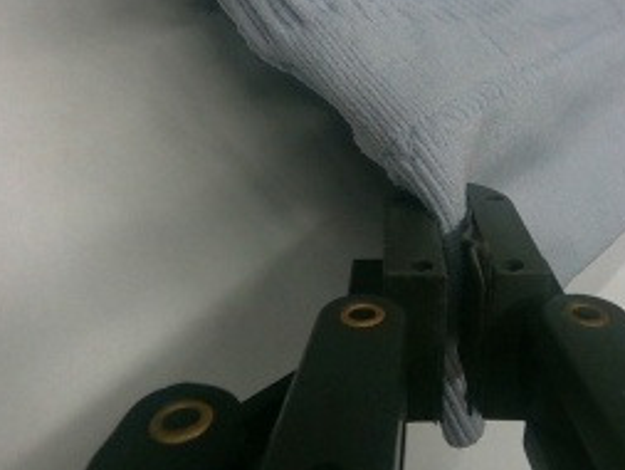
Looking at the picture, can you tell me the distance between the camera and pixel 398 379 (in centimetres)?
6.2

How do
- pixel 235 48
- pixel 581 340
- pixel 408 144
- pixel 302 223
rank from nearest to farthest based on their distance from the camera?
pixel 581 340
pixel 408 144
pixel 302 223
pixel 235 48

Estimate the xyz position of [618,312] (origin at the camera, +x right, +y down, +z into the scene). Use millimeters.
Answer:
(41, 11, 68)

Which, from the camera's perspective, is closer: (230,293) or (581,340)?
(581,340)

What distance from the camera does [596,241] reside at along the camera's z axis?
0.157 metres

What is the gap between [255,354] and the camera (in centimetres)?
13.2

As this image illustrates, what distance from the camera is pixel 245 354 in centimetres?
13.1

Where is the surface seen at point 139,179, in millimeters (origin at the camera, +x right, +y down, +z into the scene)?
(-44, -14, 145)

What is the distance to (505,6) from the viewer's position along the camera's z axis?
16.7 cm

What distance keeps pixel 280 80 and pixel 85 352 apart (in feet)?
0.308

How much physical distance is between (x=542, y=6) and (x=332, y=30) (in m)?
0.106

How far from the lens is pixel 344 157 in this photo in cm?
16.2

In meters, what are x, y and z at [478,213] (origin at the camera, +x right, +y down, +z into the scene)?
(0.030, -0.004, 0.094)

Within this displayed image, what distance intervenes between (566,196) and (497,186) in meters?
0.028

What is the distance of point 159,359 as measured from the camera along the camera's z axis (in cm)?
12.8

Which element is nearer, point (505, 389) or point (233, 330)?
point (505, 389)

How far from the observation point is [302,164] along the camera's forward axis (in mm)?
158

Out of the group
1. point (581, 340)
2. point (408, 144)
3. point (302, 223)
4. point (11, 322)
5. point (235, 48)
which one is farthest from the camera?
point (235, 48)

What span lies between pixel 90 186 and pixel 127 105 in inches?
1.06

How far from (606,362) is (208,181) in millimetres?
113

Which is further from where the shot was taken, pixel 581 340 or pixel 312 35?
pixel 312 35

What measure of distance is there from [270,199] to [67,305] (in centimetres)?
5.4

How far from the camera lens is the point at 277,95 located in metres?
0.166
